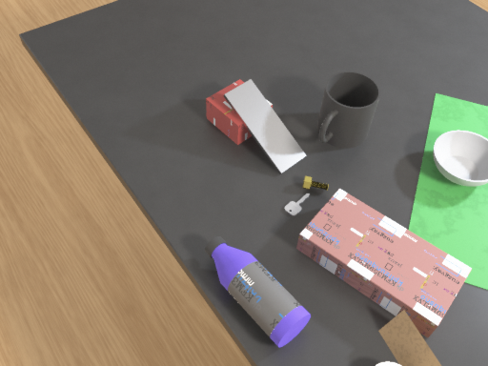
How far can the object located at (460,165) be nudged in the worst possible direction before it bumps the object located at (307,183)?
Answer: Around 17.6 cm
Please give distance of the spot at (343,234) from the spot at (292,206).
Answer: Around 10.6 cm
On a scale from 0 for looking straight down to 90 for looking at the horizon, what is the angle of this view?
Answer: Around 38°
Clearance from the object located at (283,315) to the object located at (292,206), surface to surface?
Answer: Around 11.2 cm
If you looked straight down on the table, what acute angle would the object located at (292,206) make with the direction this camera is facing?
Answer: Around 41°
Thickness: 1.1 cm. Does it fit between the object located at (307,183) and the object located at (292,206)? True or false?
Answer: False
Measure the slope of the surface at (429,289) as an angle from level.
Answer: Around 0°
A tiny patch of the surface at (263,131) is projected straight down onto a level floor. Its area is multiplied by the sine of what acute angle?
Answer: Around 63°
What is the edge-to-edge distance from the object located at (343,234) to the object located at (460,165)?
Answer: Around 13.6 cm
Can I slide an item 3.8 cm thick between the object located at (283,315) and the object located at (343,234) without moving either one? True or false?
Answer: True
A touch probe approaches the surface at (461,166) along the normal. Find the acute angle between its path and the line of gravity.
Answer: Around 0°
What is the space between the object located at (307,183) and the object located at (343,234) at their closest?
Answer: Around 2.3 cm
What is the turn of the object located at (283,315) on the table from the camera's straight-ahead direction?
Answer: Around 43°
